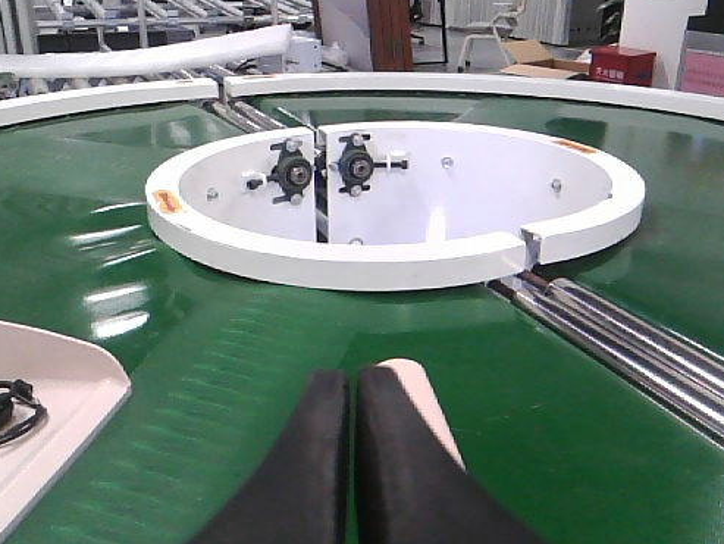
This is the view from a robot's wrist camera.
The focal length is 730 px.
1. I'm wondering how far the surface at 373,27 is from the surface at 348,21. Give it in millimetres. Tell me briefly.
Roughly 184 mm in a straight line.
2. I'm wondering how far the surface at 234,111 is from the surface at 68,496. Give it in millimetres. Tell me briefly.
Roughly 1128 mm in a straight line.
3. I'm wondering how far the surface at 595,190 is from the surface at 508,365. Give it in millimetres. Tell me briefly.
Roughly 460 mm in a straight line.
